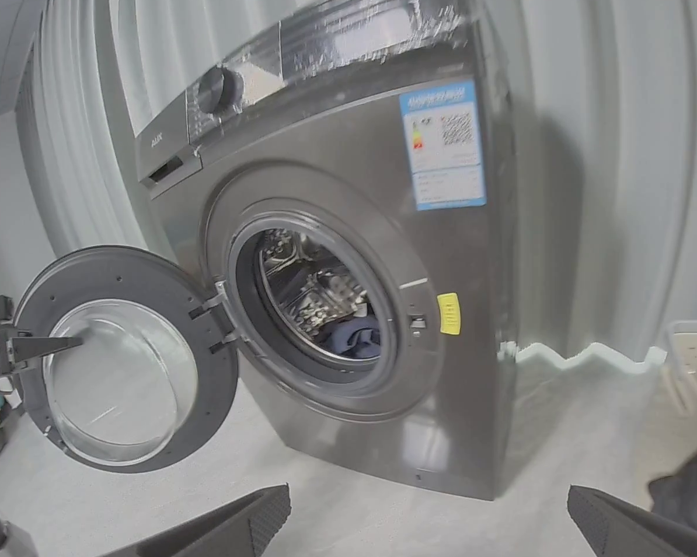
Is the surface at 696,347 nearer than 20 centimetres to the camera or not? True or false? false
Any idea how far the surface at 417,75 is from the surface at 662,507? 65.9 centimetres
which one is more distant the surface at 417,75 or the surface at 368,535 the surface at 368,535
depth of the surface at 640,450 36.8 centimetres
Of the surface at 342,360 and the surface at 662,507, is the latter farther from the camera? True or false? false
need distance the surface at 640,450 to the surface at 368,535 63.1 centimetres
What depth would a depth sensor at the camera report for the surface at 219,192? 45.9 centimetres
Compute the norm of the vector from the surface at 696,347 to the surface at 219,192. 88.7 centimetres
